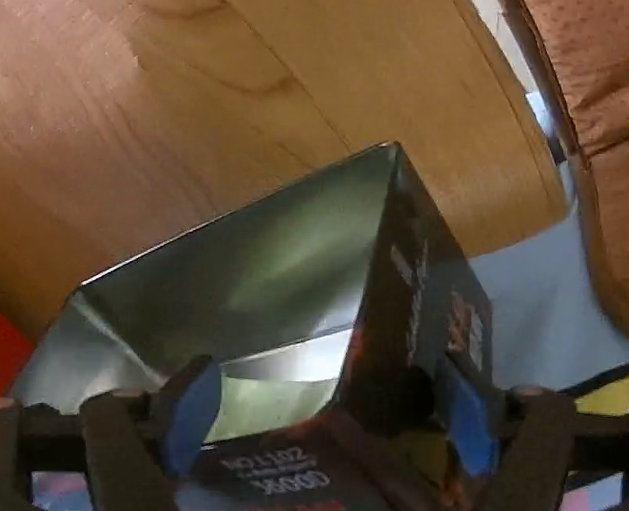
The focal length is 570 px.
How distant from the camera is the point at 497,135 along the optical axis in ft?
0.89

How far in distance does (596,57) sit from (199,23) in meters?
0.18

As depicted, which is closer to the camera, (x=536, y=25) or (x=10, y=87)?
(x=536, y=25)

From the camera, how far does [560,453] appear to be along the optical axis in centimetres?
7.4

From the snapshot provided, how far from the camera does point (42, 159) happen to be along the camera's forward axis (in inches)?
13.07

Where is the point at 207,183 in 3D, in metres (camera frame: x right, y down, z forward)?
(-0.062, -0.041, 0.329)

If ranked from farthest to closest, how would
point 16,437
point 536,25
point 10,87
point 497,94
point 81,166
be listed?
point 81,166, point 10,87, point 497,94, point 536,25, point 16,437

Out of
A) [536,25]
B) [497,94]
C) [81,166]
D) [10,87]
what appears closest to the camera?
[536,25]

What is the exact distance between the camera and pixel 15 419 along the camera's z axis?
0.260ft

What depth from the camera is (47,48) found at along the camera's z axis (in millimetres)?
275

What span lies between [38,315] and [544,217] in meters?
0.38

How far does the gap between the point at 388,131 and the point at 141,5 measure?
0.14m

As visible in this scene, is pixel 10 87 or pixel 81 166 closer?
pixel 10 87

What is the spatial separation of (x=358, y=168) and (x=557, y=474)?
0.14 m

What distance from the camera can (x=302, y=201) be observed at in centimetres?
22.5

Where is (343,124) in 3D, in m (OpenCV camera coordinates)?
(0.015, -0.067, 0.290)

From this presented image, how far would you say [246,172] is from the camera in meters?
0.32

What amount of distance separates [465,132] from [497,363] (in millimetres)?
122

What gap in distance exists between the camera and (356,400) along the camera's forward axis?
117 millimetres

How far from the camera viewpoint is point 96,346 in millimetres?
285

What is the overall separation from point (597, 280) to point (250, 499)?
0.15 m

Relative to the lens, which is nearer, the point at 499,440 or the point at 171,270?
the point at 499,440

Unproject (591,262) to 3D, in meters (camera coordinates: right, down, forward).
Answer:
(0.109, 0.004, 0.212)
